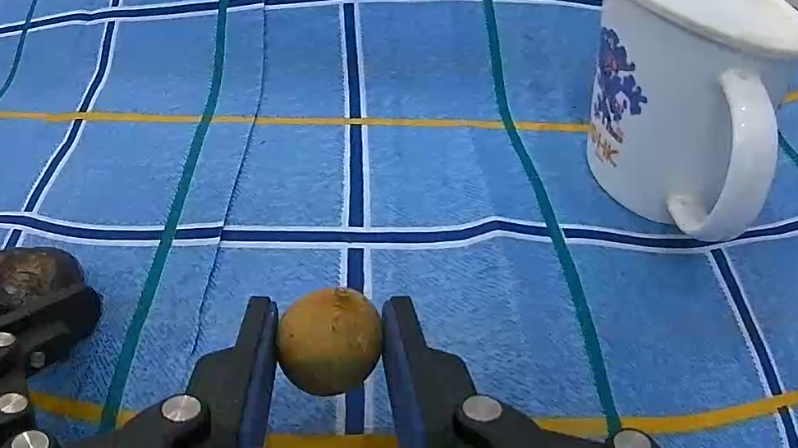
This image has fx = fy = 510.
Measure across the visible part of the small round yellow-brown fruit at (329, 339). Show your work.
Actual size: about 2.5 cm
Opposite edges: (329, 288), (329, 395)
Size in pixels = 395 - 288 = 107 px
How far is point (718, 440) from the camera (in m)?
0.107
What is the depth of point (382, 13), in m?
0.261
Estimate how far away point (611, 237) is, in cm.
17.5
